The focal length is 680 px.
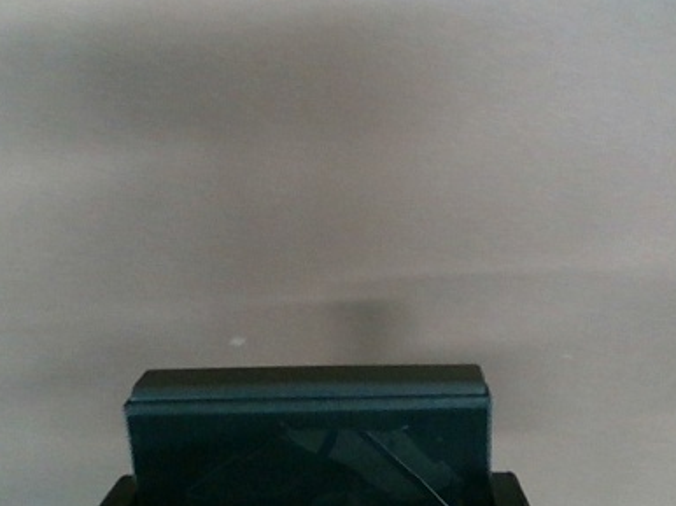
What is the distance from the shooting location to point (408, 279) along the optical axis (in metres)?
0.185

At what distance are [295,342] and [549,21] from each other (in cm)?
10.8

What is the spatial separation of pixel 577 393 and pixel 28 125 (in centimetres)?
16.7

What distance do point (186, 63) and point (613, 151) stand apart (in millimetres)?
108

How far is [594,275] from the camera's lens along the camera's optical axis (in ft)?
0.595

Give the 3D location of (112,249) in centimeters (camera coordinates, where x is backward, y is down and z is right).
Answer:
(-18.6, -0.1, -6.1)

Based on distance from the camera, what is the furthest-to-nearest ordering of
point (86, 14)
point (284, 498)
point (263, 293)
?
point (263, 293), point (86, 14), point (284, 498)

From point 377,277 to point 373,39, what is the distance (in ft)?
0.205

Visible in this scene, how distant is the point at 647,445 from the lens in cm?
20.1

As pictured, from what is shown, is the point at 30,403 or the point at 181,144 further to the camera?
the point at 30,403

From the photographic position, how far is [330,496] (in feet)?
0.454

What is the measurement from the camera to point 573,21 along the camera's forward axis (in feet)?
0.515

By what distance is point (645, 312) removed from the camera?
185 millimetres

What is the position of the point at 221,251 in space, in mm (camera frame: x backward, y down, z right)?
(-184, 0, -31)

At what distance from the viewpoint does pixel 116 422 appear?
20.8 cm

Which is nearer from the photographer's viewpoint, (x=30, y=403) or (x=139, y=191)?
(x=139, y=191)

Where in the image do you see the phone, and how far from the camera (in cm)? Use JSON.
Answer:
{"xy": [307, 499], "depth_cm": 13.9}

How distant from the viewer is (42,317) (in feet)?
0.640
